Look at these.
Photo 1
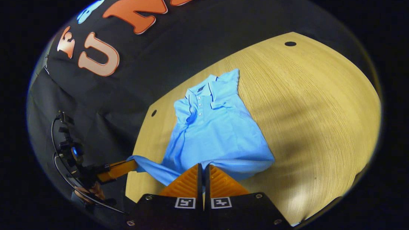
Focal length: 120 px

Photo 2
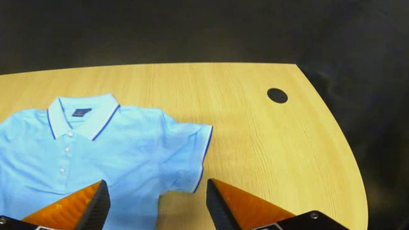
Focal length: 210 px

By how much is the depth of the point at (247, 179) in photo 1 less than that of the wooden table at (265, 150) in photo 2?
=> 16.6 cm.
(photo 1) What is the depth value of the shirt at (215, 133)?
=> 29.8 cm.
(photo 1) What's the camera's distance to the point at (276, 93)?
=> 25.6 cm.
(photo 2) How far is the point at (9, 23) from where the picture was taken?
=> 25.6 cm.
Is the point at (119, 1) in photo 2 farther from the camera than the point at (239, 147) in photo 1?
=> Yes.
